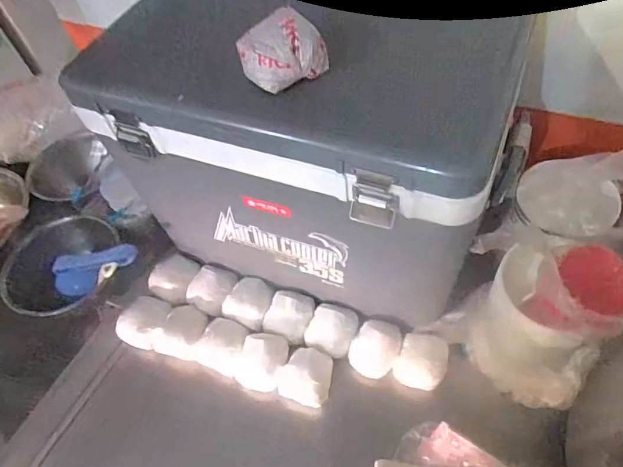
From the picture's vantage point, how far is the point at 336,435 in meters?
0.647

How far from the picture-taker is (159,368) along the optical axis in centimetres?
73.7

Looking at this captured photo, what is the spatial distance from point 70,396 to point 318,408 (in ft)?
1.244

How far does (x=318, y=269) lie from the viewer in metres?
0.628

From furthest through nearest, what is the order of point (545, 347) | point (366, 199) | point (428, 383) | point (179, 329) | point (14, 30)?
point (14, 30) > point (179, 329) > point (428, 383) > point (545, 347) > point (366, 199)

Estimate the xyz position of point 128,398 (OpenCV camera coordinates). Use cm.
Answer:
(-28.2, 25.6, 71.1)

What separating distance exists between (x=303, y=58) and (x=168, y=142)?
18.4 centimetres

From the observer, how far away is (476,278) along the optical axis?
2.079 feet

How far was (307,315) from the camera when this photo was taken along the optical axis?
0.710m

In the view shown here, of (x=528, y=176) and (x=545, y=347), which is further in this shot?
(x=528, y=176)

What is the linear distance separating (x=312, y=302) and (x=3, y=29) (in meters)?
2.027

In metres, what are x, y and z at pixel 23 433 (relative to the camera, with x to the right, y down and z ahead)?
(-0.422, 0.294, 0.682)

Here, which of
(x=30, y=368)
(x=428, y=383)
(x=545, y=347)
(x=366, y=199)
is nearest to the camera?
(x=366, y=199)

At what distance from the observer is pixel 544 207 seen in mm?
574

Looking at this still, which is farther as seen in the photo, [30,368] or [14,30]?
[14,30]

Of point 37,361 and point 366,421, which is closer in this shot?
point 366,421

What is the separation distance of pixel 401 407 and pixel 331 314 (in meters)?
0.178

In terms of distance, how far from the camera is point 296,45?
1.477 feet

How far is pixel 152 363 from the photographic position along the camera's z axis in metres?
0.739

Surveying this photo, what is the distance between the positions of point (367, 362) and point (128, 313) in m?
0.379

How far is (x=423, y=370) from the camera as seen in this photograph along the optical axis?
63.4 centimetres

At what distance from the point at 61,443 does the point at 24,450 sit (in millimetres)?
46

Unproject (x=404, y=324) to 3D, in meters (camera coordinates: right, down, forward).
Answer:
(0.138, 0.136, 0.665)
